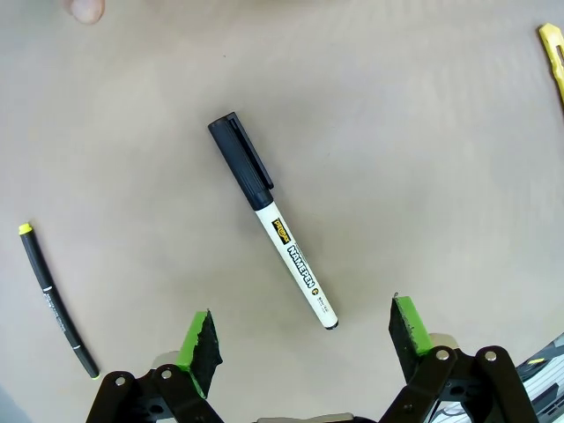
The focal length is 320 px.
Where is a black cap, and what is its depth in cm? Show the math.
Pixel: (230, 136)
Edges: (220, 118), (267, 205)
Size in the image = √((267 − 220)² + (205 − 118)²) = 99 px
True size ≈ 5.1 cm
Depth = focal length × true size ÷ size in the image = 320 × 5.1 ÷ 99 = 16.5 cm
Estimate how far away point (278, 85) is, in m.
0.156
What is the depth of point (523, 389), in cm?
6.2
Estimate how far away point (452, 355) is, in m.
0.087
